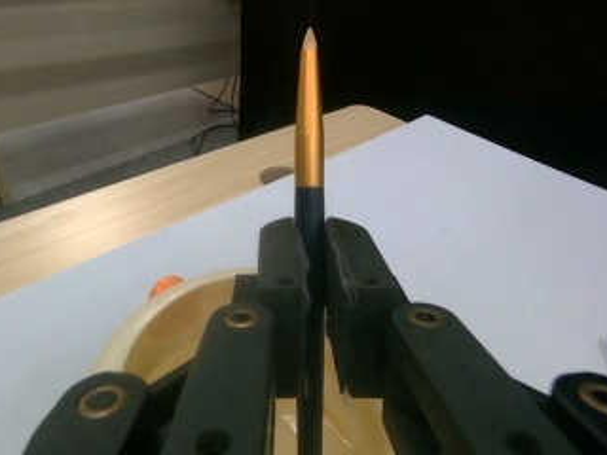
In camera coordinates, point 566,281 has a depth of 323 millimeters.
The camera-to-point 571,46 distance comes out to 825 millimeters.
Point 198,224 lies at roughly 306 millimeters from the camera.
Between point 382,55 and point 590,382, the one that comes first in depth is point 590,382.
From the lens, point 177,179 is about 385 millimeters away.
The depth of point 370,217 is 349 millimeters.
